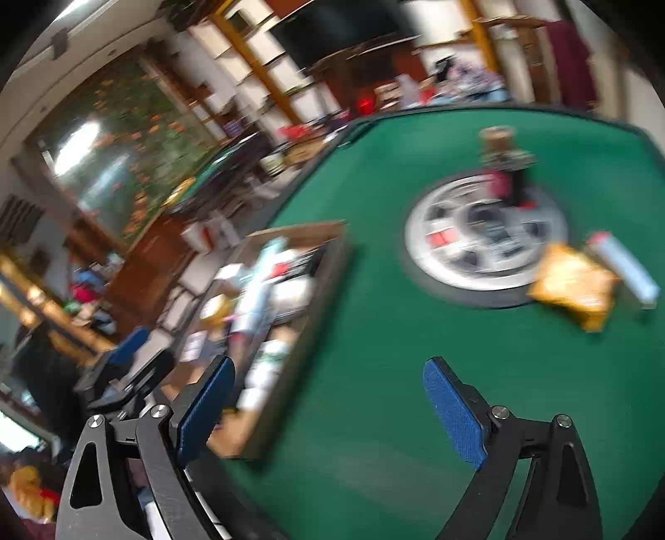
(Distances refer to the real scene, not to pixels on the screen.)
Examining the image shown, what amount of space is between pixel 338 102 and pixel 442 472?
2.901 metres

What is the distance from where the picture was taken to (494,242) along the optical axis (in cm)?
23.0

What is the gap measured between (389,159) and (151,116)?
131.40 inches

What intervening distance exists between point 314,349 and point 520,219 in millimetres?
282

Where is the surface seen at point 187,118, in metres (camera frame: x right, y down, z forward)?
(-1.818, -2.180, 2.397)

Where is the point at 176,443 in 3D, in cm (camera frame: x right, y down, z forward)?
(-4.7, 4.8, 5.8)

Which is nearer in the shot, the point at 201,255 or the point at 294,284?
the point at 294,284

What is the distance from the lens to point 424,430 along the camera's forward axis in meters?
0.172

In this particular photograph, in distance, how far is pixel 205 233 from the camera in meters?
2.556

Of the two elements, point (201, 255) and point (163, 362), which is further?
point (201, 255)

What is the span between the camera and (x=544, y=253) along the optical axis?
19.1cm

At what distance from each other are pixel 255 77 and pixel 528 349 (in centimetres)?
330.6

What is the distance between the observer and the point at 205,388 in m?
0.085

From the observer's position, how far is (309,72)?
1.856 m

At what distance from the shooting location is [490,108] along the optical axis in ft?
1.280

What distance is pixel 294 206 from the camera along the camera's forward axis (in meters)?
0.497

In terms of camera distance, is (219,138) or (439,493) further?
(219,138)

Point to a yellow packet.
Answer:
[573, 286]
